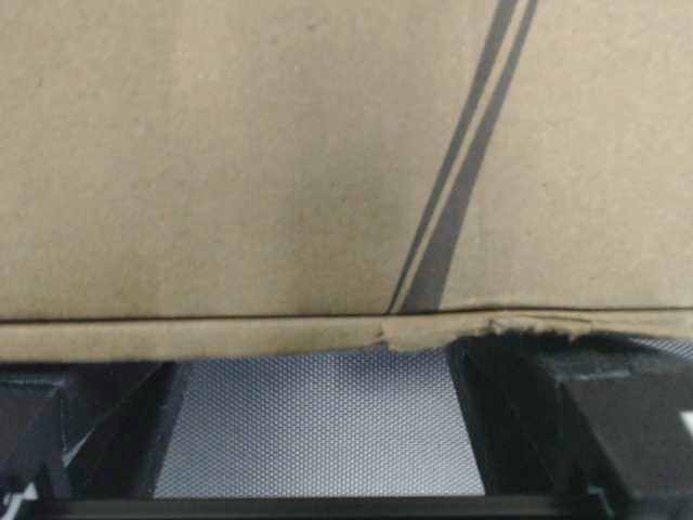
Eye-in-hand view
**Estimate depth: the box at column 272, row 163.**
The camera is separated from the box at column 272, row 163 by 3.7 inches.

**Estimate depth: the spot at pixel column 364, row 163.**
The camera is separated from the spot at pixel column 364, row 163 by 3.8 inches.

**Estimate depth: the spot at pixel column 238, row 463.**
The camera is separated from the spot at pixel column 238, row 463 by 6.6 inches.

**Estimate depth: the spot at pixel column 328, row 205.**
The camera is separated from the spot at pixel column 328, row 205 by 3.8 inches.

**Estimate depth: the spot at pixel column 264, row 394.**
The camera is separated from the spot at pixel column 264, row 394 by 6.4 inches.

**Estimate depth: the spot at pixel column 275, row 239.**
The camera is separated from the spot at pixel column 275, row 239 by 3.8 inches.

